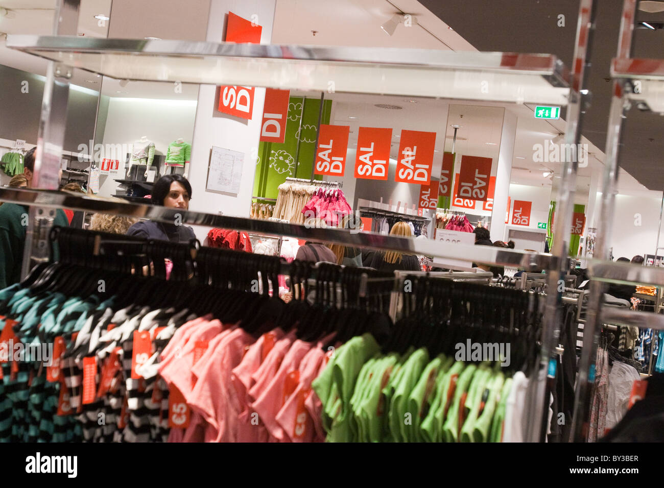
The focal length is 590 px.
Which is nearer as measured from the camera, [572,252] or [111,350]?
[111,350]

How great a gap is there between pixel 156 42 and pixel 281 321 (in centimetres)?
97

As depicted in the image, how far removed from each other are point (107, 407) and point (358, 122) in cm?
1376

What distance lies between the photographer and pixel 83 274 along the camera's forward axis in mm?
2119

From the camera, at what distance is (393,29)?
24.2ft

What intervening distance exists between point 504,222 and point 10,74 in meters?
10.6

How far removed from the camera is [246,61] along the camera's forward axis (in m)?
1.88

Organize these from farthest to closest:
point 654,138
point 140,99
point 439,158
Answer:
point 439,158
point 654,138
point 140,99

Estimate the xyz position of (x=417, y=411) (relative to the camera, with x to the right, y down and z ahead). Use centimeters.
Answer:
(21, 42, 147)

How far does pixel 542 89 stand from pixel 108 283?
159 centimetres

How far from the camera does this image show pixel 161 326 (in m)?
1.83

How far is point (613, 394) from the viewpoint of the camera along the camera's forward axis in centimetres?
320

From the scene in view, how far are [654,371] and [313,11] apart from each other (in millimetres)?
5886

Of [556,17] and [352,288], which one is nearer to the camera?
[352,288]

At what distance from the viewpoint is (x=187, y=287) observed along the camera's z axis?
2014 millimetres

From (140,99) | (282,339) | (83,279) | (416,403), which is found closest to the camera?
(416,403)

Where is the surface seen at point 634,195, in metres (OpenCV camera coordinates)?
(12.09, -1.93, 23.48)

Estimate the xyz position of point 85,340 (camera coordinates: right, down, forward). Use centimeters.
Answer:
(-77, 30, 183)

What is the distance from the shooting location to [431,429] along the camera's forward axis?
1.46 metres

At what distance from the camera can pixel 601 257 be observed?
5.57ft

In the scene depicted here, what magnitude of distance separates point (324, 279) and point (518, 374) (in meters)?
0.65

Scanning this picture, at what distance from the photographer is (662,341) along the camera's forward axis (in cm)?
445
